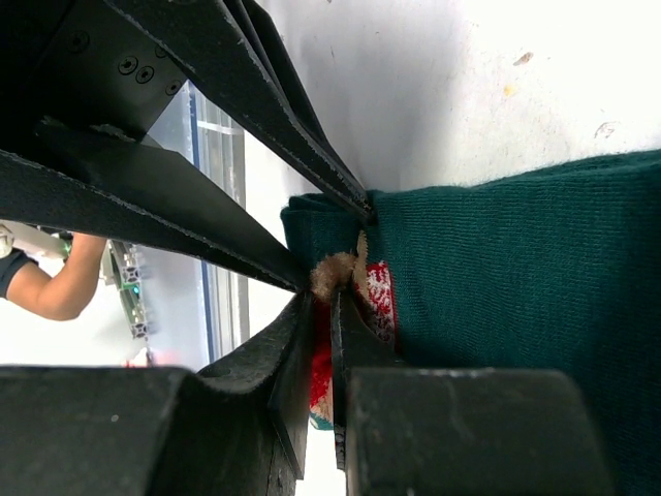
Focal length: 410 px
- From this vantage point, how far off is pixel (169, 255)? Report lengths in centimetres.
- 46.6cm, roughly.
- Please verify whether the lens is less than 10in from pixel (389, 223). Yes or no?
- yes
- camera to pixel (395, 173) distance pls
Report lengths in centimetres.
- About 12.8cm from the camera.
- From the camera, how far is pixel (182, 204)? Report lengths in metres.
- Looks like 0.116m.
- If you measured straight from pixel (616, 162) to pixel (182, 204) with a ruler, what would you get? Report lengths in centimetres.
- They're about 10.5cm apart.
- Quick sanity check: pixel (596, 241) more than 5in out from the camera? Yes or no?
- no
